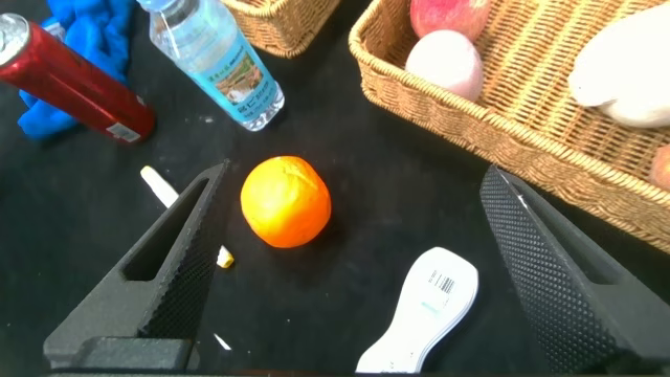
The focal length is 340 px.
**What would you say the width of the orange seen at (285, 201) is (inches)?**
~2.9 inches

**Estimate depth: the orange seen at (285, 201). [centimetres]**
~25.6 centimetres

